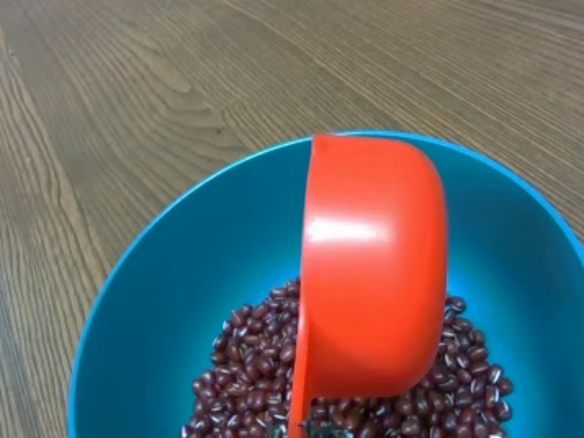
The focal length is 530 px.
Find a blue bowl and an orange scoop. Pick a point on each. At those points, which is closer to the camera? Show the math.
Blue bowl: at (215, 252), depth ≈ 22.7 cm
Orange scoop: at (375, 203), depth ≈ 10.3 cm
Depths: 10.3 < 22.7
Answer: orange scoop
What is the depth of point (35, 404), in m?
0.299
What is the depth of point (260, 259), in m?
0.240
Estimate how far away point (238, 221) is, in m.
0.225
